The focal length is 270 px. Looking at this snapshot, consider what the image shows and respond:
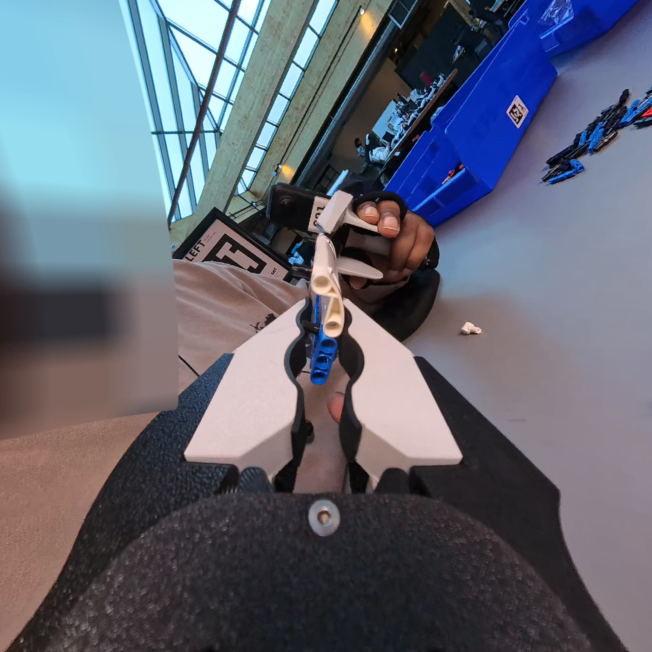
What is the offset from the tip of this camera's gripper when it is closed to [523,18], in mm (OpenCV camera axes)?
(291, -439, 251)

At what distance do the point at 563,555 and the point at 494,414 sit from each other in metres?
0.14

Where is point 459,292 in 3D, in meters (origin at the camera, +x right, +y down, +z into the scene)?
(0.140, -0.035, 0.287)

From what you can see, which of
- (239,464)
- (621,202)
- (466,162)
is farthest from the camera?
(466,162)

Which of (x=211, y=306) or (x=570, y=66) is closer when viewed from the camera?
(x=211, y=306)

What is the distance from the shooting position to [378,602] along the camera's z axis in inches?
1.59

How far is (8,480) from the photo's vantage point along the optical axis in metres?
0.17

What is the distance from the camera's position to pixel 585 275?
175 millimetres

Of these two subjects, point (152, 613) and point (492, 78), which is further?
point (492, 78)

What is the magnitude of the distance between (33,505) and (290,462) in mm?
170

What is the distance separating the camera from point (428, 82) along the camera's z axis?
2.67m

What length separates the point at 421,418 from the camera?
7.2 cm

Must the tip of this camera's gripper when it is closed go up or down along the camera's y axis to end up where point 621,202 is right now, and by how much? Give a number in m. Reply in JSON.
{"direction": "up", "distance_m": 0.069}

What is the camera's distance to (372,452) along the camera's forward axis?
6.9 cm

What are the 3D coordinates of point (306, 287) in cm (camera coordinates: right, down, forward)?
(-3.8, -7.2, 51.7)

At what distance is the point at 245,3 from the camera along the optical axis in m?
4.52

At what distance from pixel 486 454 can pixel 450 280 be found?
28.9 centimetres

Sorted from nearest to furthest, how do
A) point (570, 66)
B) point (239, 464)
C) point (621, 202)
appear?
point (239, 464) → point (621, 202) → point (570, 66)

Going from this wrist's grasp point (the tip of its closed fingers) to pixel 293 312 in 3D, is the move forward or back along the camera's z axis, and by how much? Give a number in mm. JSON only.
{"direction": "back", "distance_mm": 35}

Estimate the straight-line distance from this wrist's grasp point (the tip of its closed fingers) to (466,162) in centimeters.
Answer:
33.3

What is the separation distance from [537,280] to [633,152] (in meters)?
0.12

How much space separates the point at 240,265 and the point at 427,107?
2.47 meters

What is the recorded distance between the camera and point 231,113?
4.56 meters

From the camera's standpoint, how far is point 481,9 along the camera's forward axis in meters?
3.21

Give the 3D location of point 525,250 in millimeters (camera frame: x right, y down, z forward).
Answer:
(174, -66, 239)

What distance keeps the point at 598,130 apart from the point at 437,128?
431 millimetres

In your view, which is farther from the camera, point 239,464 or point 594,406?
point 594,406
